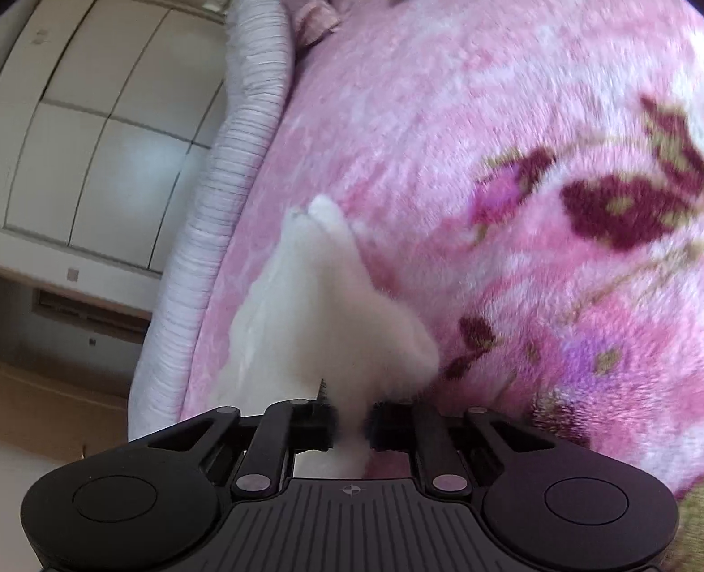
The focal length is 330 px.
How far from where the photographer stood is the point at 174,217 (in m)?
1.792

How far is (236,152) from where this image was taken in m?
0.614

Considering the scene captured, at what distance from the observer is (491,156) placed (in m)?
0.148

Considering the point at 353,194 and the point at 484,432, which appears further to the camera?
the point at 353,194

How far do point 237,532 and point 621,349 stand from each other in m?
0.111

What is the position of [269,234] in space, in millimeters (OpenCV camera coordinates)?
(-107, -68, 429)

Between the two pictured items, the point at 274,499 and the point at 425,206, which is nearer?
the point at 274,499

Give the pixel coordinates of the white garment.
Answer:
(321, 305)

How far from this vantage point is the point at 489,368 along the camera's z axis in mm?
120

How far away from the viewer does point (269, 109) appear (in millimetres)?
606

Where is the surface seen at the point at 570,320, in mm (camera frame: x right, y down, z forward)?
(75, 10, 97)

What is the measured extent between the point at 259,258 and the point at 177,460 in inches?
15.76

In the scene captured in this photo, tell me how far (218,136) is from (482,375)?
2.258 ft

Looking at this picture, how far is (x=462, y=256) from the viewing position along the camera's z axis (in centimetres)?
14.9

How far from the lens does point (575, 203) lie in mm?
105

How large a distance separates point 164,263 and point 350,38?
6.109 feet

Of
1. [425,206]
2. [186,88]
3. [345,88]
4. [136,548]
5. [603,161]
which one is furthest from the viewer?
[186,88]

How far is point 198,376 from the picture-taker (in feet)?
1.972
